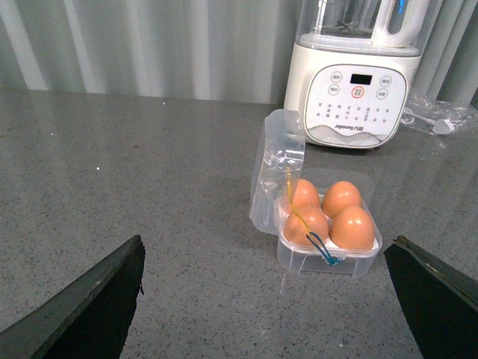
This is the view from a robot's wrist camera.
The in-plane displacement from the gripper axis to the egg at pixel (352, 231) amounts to 3.8 inches right and 4.1 inches down.
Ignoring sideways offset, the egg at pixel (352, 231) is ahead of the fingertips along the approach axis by 5.4 inches.
